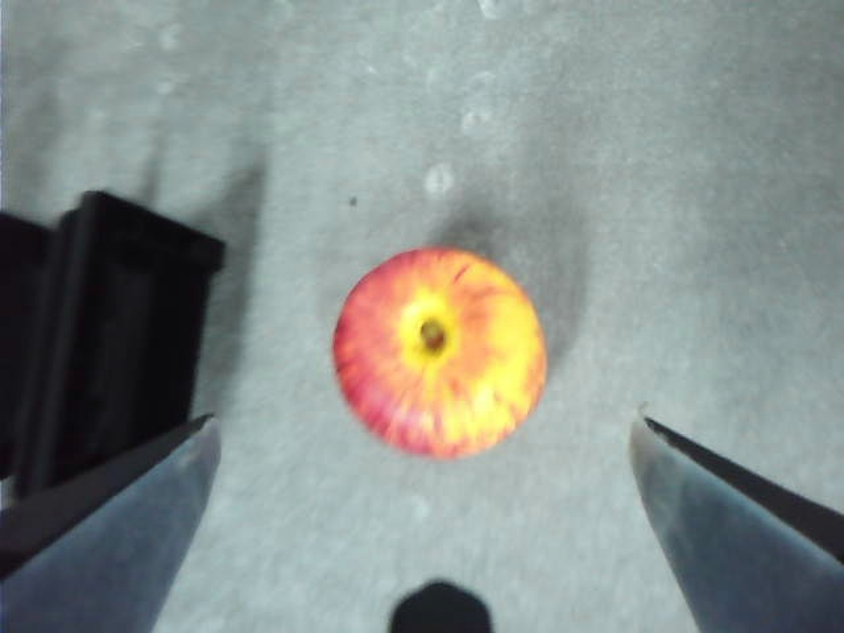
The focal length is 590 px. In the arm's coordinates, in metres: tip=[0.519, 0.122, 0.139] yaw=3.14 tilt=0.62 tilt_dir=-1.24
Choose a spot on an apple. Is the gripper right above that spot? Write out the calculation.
Apple: pixel (441, 352)
Spot straight below the gripper: (465, 432)
Offset right in the image: about -0.006 m
Offset up in the image: about 0.024 m
Image right, in the arm's axes = (cos(yaw), sin(yaw)) = (cos(3.14), sin(3.14)) = (-1.000, 0.002)
Image up, in the arm's axes = (-sin(yaw), cos(yaw)) = (-0.002, -1.000)
Move = offset right * image right + offset up * image up = -0.006 * (-1.000, 0.002) + 0.024 * (-0.002, -1.000) = (0.006, -0.024) m
Target = tip + move = (0.519, 0.122) + (0.006, -0.024) = (0.525, 0.098) m
Length of the move = sqrt(0.006^2 + (-0.024)^2) = 0.025 m
Lined up (within 0.02 m)? 0.025 >= 0.02, so no
